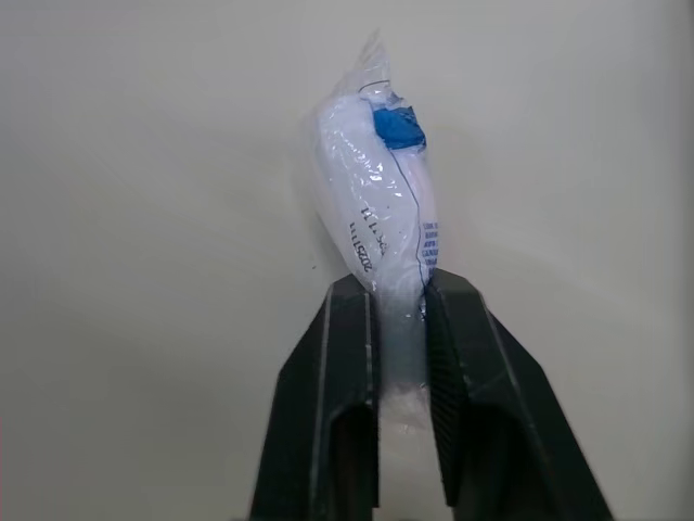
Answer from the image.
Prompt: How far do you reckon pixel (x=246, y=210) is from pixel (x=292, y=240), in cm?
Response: About 1.5 centimeters

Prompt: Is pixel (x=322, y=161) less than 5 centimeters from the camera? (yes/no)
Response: No

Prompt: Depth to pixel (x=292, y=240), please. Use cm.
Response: About 10.8 centimeters

